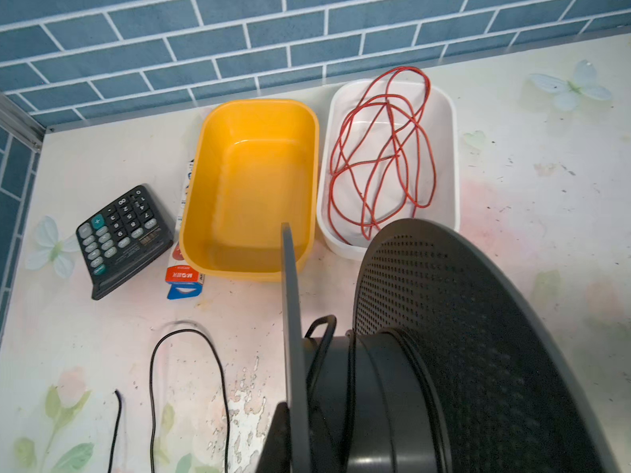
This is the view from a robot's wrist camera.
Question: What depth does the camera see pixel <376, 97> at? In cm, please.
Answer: 39.9 centimetres

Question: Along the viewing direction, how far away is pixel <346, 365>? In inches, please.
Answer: 4.8 inches

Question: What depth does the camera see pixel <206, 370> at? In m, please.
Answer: 0.318 metres

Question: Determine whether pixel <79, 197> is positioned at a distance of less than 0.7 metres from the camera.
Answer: Yes

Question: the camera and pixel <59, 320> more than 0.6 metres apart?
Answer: No

